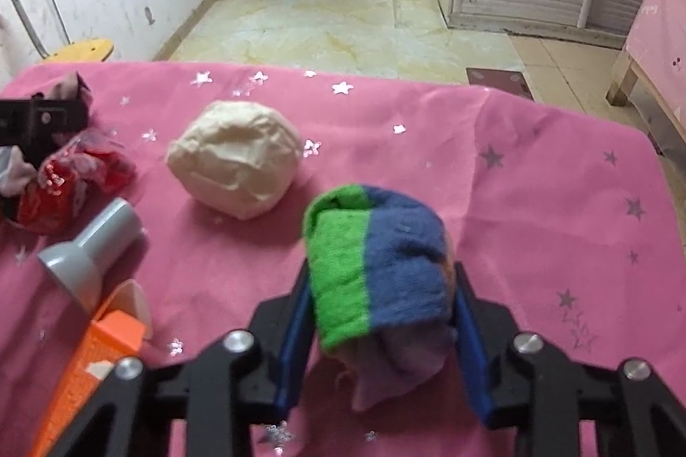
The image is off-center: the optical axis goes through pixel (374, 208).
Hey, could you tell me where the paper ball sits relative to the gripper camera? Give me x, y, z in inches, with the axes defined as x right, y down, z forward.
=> (-2.1, -0.4, 5.2)
